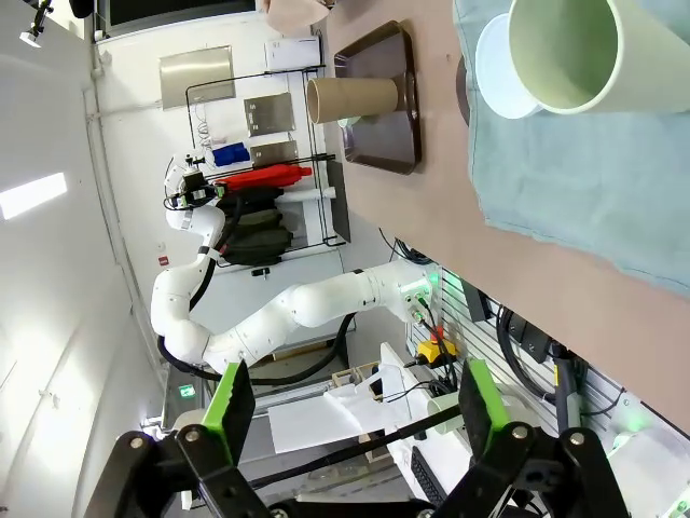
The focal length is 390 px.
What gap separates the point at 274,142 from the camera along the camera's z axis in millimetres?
4091

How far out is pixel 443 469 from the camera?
41.89 inches

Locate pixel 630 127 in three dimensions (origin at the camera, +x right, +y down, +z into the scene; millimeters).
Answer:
(256, -132, 269)

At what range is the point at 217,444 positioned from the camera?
0.09 metres

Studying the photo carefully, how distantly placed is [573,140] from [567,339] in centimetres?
23.5

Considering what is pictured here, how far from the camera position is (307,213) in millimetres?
4433

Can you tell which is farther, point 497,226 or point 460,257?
point 460,257

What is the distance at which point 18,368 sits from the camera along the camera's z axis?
1.55 m

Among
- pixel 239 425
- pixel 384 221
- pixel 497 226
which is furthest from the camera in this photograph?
pixel 384 221

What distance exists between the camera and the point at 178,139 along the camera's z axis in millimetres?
3742

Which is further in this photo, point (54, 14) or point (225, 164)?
point (225, 164)

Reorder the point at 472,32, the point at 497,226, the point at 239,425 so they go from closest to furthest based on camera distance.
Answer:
1. the point at 239,425
2. the point at 472,32
3. the point at 497,226

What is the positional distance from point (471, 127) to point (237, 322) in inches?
172.96

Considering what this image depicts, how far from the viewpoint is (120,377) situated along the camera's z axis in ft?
9.93

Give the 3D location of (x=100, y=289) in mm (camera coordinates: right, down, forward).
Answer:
(-2184, 136, 3009)

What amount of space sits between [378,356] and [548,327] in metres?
3.81

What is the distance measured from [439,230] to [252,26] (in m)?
4.08

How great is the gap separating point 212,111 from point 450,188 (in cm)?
387.4

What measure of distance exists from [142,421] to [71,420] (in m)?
1.38

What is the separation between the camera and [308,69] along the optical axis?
3.88 m

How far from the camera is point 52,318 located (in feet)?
6.79

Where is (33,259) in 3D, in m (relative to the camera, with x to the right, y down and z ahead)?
(-2.021, -0.096, 1.958)

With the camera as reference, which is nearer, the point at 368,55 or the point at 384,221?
the point at 368,55
